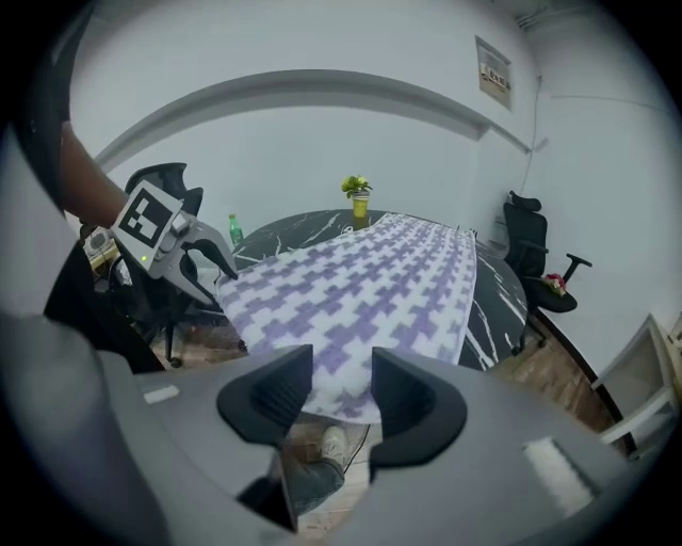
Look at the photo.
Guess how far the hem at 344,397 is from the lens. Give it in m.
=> Roughly 0.120 m from the viewpoint.
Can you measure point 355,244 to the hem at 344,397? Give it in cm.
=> That's roughly 31.2 cm.
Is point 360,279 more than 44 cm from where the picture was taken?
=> No
